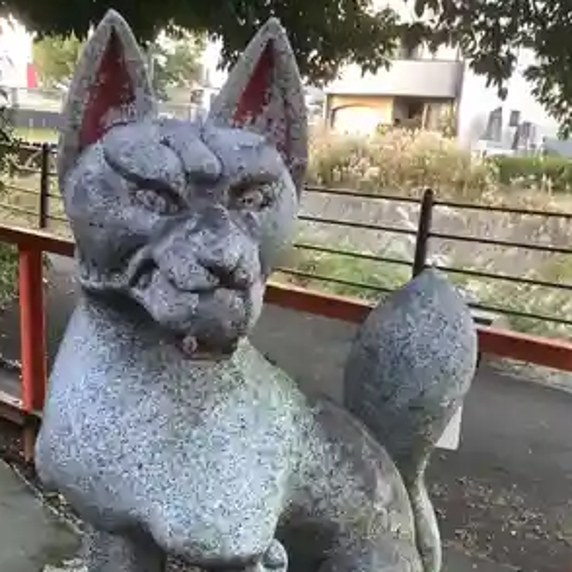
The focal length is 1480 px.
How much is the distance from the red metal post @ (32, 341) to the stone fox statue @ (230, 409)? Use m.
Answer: 1.74 m
